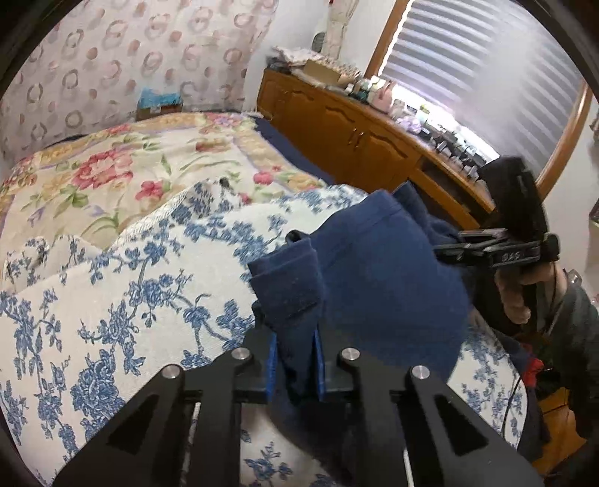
- Camera distance of the surface at (464, 254)? Answer in mm. Digits only.
= 185
- Could you estimate how far the surface at (180, 135) is from the camera? Answer in mm. Digits only.
= 818
- Could you check which is nearer to the camera, the surface at (145, 313) or the surface at (301, 384)?
= surface at (301, 384)
- Is the surface at (140, 360) nearer than 200 millimeters to the camera or not? (yes/no)
= yes
- At what distance from the camera does the surface at (280, 67) appear? Answer in mm. Digits only.
= 1450
- Estimate how far from the lens the surface at (203, 157) is. Answer in mm. Digits only.
= 747
